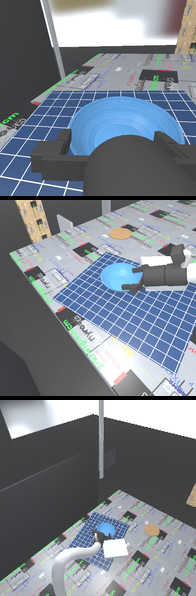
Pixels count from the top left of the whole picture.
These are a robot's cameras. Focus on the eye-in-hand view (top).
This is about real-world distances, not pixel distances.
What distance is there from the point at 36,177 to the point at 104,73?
1.040ft

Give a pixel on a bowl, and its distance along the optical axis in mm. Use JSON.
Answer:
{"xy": [119, 122], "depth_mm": 212}

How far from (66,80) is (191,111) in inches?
11.98

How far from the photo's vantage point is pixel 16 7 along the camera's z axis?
504mm

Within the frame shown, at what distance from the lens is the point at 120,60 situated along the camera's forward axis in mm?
500

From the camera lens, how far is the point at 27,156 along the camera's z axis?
0.574 ft

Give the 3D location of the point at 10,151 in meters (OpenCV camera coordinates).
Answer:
(-0.128, 0.078, 0.182)

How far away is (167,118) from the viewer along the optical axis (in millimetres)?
173

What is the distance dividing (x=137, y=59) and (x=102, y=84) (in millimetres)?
230

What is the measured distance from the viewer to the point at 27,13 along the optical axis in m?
0.55

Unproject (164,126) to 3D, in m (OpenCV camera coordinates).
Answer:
(0.085, 0.036, 0.174)

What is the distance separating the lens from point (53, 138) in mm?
199

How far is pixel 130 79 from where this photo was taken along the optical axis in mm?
355

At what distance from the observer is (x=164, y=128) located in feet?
0.57

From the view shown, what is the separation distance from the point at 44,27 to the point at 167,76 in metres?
0.61

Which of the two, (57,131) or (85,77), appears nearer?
(57,131)

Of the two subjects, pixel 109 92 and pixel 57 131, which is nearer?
pixel 57 131
